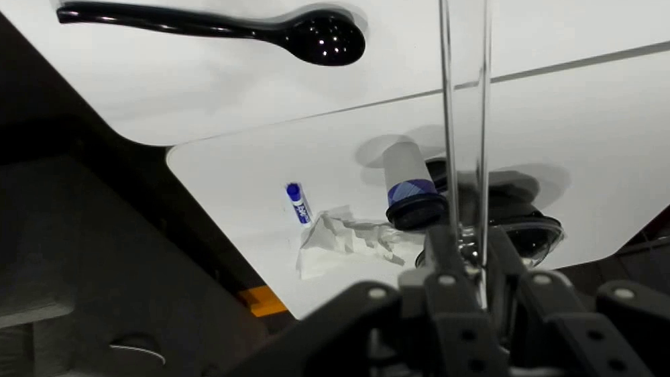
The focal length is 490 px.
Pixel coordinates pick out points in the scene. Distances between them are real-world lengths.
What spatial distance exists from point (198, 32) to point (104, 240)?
137.1cm

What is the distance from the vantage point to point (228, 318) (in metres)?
2.87

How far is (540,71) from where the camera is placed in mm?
576

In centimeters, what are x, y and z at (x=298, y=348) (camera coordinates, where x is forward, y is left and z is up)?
(10.0, 0.7, -3.3)

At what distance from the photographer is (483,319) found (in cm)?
10.0

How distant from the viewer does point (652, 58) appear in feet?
1.93

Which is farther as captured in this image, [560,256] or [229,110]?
[560,256]

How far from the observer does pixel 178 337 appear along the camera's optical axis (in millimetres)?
2015

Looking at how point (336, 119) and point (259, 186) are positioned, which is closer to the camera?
point (336, 119)

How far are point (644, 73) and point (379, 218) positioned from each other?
17.95 inches

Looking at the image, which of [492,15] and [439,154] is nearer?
[492,15]

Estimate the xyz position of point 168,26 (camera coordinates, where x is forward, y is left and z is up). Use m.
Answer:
(0.423, 0.137, 0.133)

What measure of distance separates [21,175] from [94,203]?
0.20 metres

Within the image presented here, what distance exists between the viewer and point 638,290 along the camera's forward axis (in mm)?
114

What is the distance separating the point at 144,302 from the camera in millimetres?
1796

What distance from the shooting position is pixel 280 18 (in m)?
0.45

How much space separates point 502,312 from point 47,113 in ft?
5.78

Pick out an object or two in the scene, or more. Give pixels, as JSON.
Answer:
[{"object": "clear spoon", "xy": [467, 117]}]
